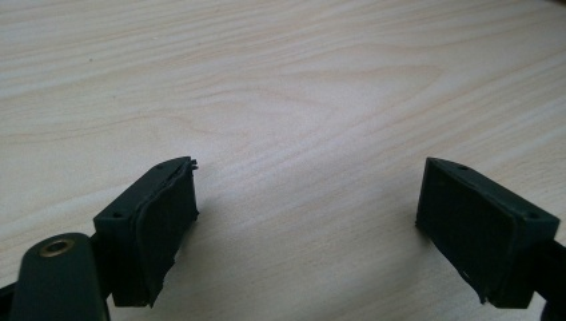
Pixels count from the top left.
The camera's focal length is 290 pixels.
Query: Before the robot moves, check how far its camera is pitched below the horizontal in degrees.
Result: 62°
